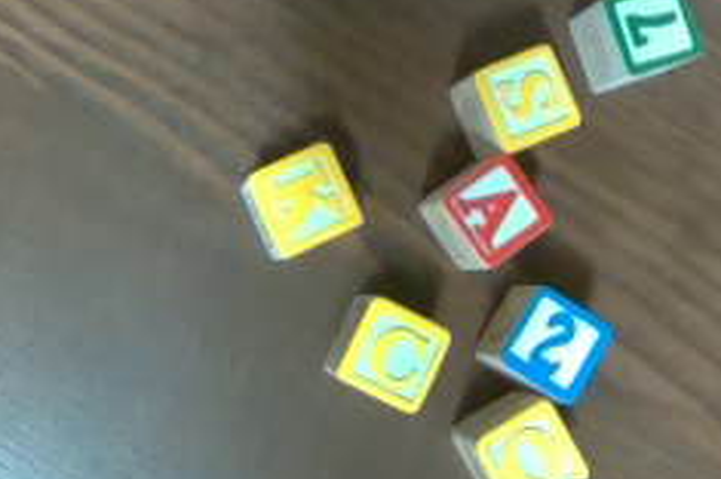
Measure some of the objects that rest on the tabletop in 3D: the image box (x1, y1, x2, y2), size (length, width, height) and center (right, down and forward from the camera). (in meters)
- plain wooden block: [476, 286, 617, 405], [0.034, 0.032, 0.031], [0.060, 0.036, 0.358] m
- plain wooden block: [420, 154, 552, 270], [0.033, 0.031, 0.031], [0.040, -0.009, 0.356] m
- plain wooden block: [451, 46, 583, 154], [0.034, 0.030, 0.031], [0.052, -0.046, 0.360] m

